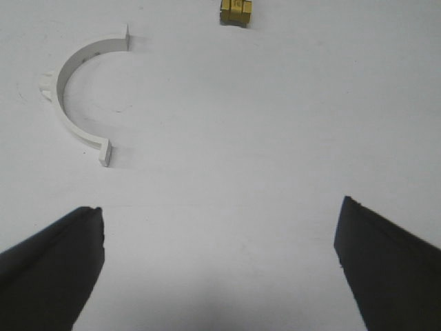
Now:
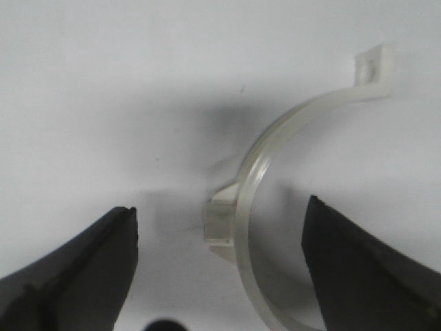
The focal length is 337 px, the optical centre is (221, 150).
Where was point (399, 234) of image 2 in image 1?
[423, 153]
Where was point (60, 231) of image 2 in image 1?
[279, 131]
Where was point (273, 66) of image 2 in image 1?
[364, 81]
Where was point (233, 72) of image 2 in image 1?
[348, 81]
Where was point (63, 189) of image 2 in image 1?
[281, 115]
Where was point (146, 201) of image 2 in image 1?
[314, 124]
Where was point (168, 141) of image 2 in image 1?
[323, 103]
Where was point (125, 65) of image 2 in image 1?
[306, 74]
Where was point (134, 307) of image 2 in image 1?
[309, 167]
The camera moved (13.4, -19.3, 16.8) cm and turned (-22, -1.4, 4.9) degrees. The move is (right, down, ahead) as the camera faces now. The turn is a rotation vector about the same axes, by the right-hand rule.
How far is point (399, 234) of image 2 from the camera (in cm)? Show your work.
Match in image 1: (423, 153)
Lens distortion: small
Corrected for the turn = (423, 153) rotated by (22, 1.4, -4.9) degrees = (446, -4)
Parallax in y = -4 − 234 = -238 px
Pixels from centre = -4 − 150 = -154 px
Depth = (focal length × move down − pixels from centre × move ahead) ÷ parallax = (337 × (-19.3) − (-154) × 16.8) ÷ (-238) = (-6504.1 − (-2587.2)) ÷ (-238) = -3916.9 ÷ (-238) = 16.5 cm
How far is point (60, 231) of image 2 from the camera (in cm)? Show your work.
Match in image 1: (279, 131)
Lens distortion: small
Corrected for the turn = (279, 131) rotated by (22, 1.4, -4.9) degrees = (286, -15)
Parallax in y = -15 − 231 = -246 px
Pixels from centre = -15 − 150 = -165 px
Depth = (focal length × move down − pixels from centre × move ahead) ÷ parallax = (337 × (-19.3) − (-165) × 16.8) ÷ (-246) = (-6504.1 − (-2772)) ÷ (-246) = -3732.1 ÷ (-246) = 15.2 cm
